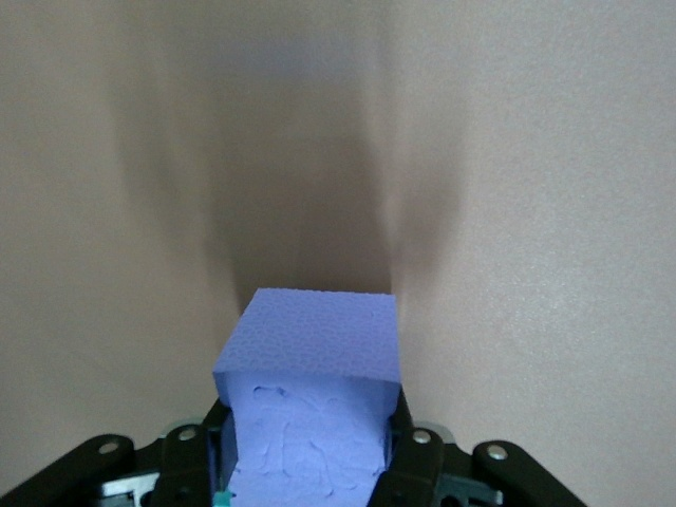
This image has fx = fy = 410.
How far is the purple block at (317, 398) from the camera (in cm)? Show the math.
Actual span ≈ 5.5 cm
Edges: (220, 398), (396, 398)
Span in the image = 396 - 220 = 176 px
Distance = focal length × actual span / span in the image = 410 × 5.5 / 176 = 12.8 cm
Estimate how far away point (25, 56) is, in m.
0.177
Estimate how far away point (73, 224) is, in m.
0.202
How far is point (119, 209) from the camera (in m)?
0.194
